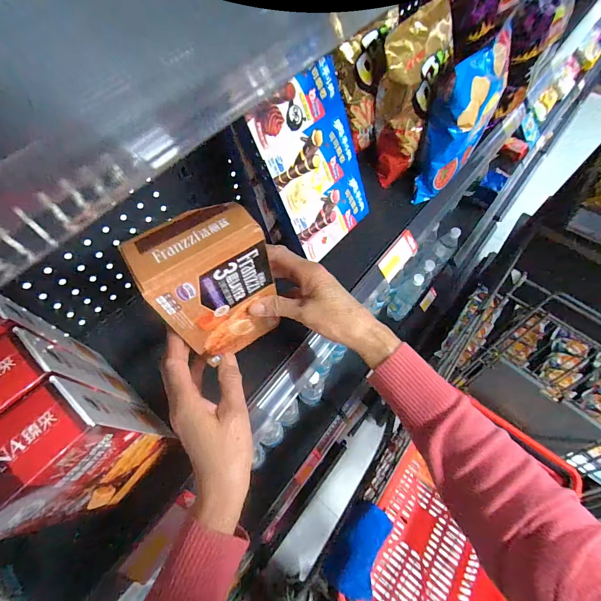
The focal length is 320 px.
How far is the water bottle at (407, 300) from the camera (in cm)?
97.3
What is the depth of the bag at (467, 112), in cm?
49.5
